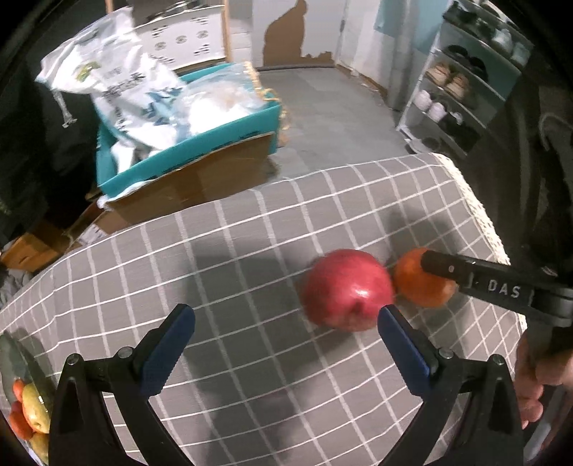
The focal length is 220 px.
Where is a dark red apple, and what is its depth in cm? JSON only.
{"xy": [343, 293], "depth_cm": 14.5}
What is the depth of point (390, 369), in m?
0.177
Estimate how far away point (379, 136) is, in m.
0.906
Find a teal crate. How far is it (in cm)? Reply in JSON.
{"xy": [263, 122], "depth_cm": 35.1}
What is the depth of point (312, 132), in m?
0.855
